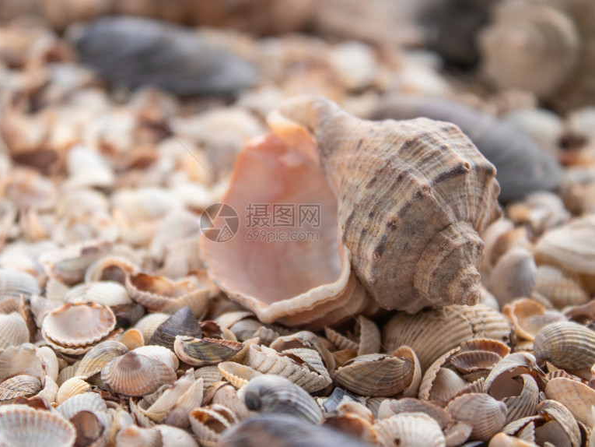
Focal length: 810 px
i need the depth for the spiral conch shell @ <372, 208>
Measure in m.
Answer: 0.184m, roughly.
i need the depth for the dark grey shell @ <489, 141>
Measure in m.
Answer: 0.270m, roughly.
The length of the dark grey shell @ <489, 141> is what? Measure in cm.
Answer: Approximately 6.4cm.
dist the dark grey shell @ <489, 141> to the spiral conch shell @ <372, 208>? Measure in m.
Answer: About 0.103m, straight-line.
